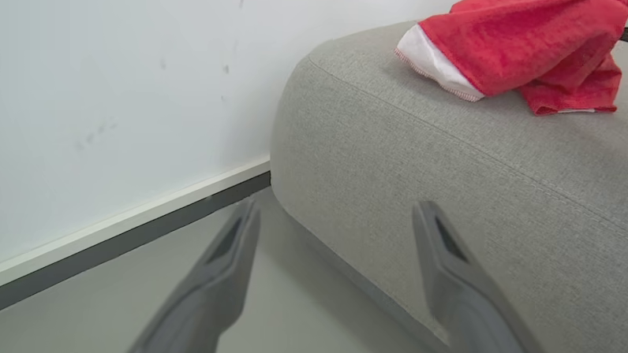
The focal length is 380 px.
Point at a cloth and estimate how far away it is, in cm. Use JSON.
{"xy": [524, 39], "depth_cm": 35.4}
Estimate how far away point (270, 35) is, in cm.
58.0
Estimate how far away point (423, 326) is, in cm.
45.2
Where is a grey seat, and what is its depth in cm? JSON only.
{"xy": [614, 208], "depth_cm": 30.7}
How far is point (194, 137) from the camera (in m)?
0.580
